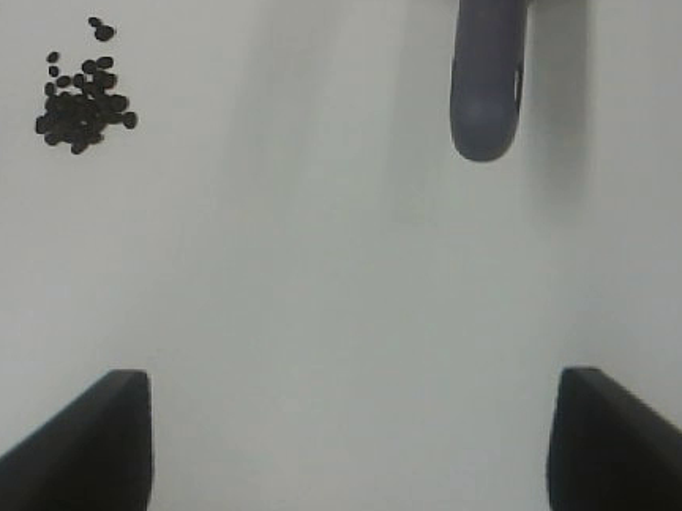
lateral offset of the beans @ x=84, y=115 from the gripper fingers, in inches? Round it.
6in left.

